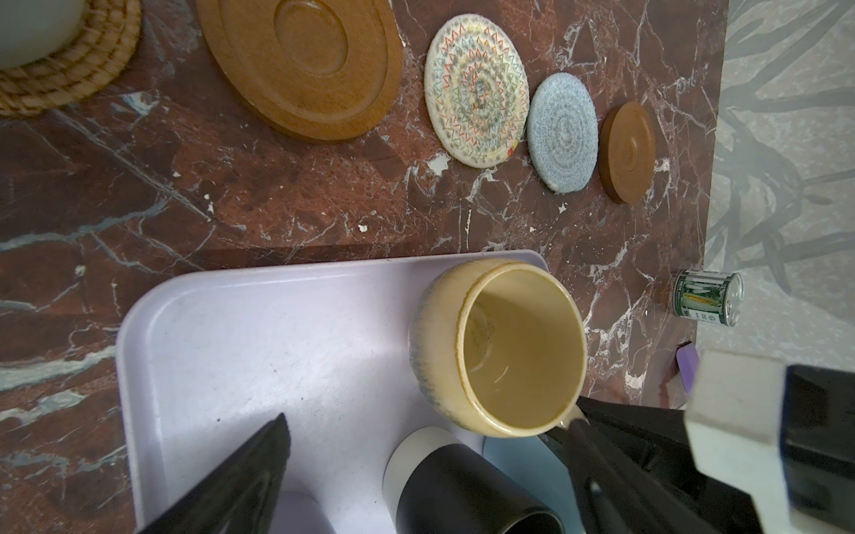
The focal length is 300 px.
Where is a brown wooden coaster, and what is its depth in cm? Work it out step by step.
Pixel: (307, 56)
Opposite edges: (222, 70), (401, 70)
Size in pixels = 401 - 222 = 179 px
Physical size ≈ 10.2 cm
Depth = focal length · physical size / size in pixels = 300 · 10.2 / 179 = 17.1 cm
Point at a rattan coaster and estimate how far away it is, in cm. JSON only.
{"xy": [69, 78], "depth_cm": 12.8}
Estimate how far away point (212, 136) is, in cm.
16.0
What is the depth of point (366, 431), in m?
0.218
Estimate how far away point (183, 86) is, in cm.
15.1
